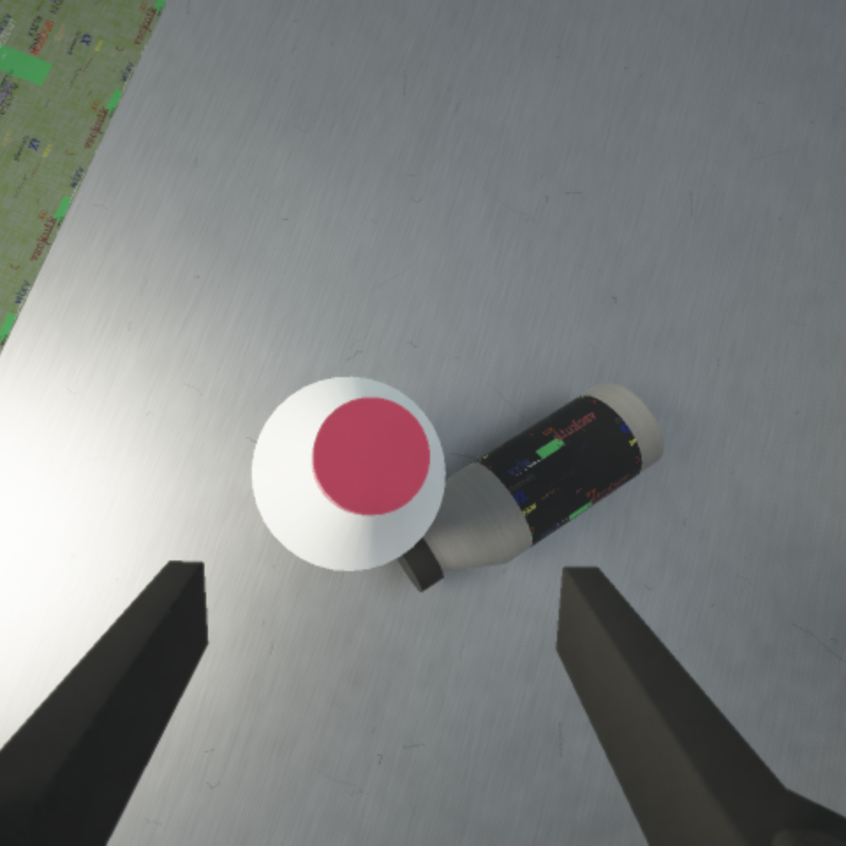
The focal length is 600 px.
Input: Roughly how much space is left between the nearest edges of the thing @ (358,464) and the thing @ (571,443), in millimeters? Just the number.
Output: 7
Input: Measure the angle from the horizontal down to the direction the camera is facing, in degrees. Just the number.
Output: 75
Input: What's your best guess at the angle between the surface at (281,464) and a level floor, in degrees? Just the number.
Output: 61
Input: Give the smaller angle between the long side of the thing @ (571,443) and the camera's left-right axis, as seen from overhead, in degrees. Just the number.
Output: 32
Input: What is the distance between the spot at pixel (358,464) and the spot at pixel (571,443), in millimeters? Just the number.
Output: 179
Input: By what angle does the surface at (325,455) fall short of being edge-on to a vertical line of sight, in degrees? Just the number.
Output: 90
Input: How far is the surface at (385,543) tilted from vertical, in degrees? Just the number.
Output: 29
